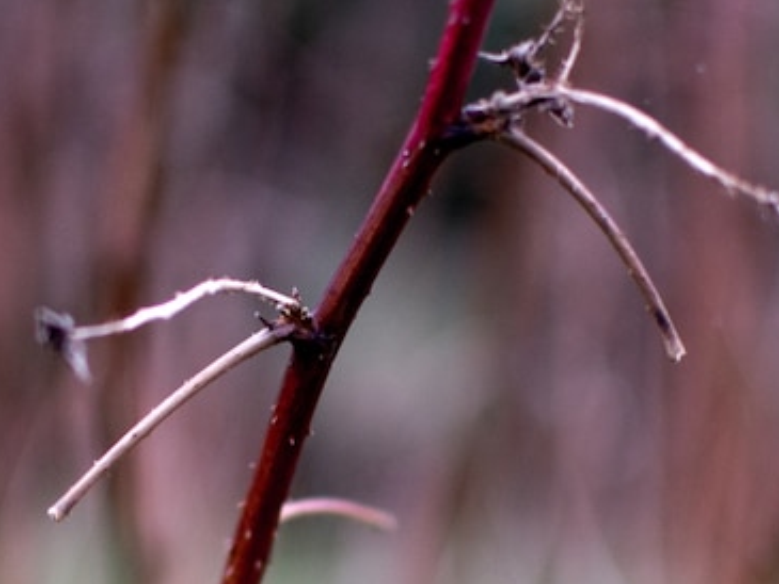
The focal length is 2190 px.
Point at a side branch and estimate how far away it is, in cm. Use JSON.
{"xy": [607, 229], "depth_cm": 26.1}
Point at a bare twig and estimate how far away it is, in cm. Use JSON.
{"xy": [741, 188], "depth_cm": 28.4}
